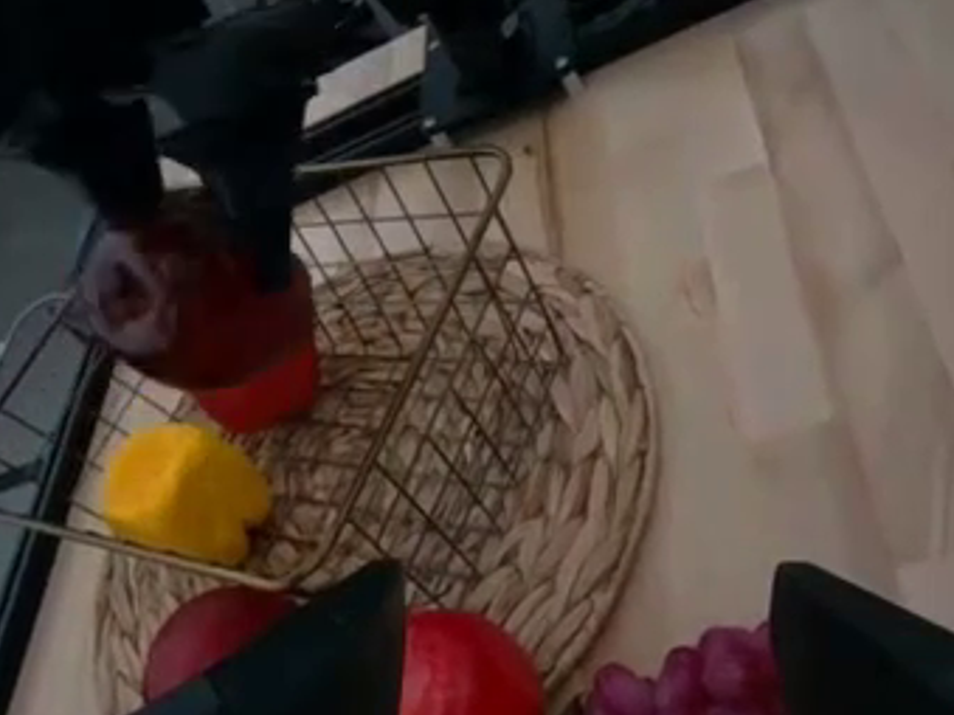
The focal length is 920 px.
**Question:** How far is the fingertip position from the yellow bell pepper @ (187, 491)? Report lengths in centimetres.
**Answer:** Roughly 41.1 centimetres.

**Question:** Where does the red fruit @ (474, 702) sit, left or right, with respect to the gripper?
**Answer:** Left.

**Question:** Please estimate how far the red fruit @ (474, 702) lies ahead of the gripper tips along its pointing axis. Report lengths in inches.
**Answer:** Roughly 7.5 inches.

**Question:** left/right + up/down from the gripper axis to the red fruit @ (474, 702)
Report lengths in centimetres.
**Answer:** Left 2.8 centimetres, then down 14.8 centimetres.

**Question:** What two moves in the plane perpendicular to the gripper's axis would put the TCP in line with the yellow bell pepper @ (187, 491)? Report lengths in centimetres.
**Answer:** Left 18.6 centimetres, then down 12.6 centimetres.

